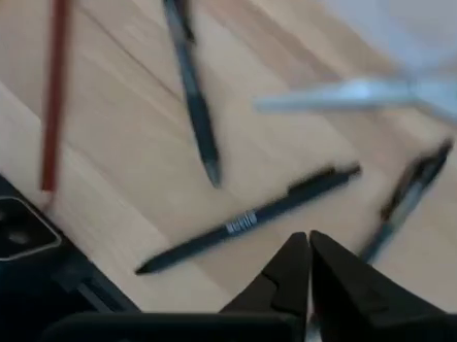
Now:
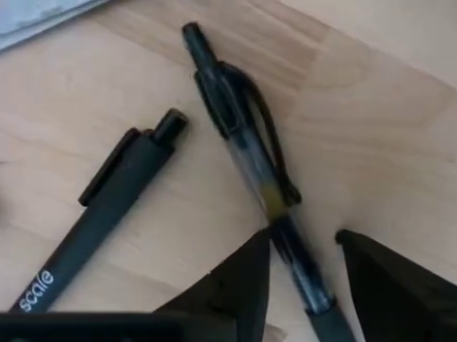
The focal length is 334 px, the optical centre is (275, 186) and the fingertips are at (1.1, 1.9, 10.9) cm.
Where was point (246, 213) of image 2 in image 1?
[361, 223]
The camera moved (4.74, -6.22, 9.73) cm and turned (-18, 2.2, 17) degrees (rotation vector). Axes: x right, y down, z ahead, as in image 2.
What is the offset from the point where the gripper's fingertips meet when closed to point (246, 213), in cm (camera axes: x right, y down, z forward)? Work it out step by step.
In image 1: (361, 223)
Lens distortion: small
Corrected for the turn = (361, 223) rotated by (18, -2.2, -17) degrees = (341, 93)
Shift in y = 93 - 213 = -120 px
Pixels from centre = 93 - 186 = -93 px
Depth = (focal length · move down - pixels from centre · move ahead) / shift = (334 · (-6.22) - (-93) · 9.73) / (-120) = (-2077.48 - (-904.89)) / (-120) = -1172.59 / (-120) = 9.8 cm
Right of the camera = (x - centre x) · depth / focal length = (246 - 275) · 9.8 / 334 = -0.9 cm
Down from the camera = (y - centre y) · depth / focal length = (213 - 186) · 9.8 / 334 = 0.8 cm
From the fingertips = (right, down, depth) - fingertips = (-0.9, 0.8, 9.8) - (1.1, 1.9, 10.9) = (-2.0, -1.1, -1.1) cm
Is that point where the fingertips would close? maybe
